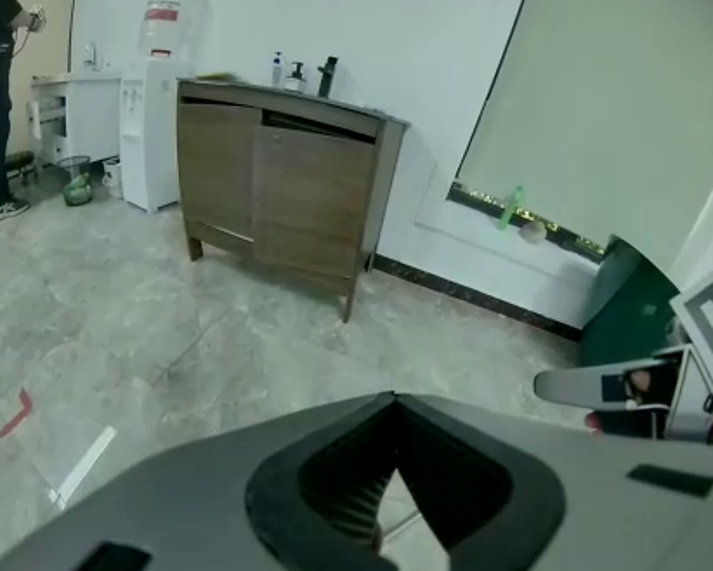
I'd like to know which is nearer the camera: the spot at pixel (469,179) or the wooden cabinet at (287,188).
The wooden cabinet at (287,188).
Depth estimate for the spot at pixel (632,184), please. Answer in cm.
87.8cm.
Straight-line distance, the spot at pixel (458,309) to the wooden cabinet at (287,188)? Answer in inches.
40.3in.
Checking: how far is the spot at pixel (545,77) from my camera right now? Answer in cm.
80.5cm.
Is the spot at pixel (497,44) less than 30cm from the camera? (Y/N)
N.
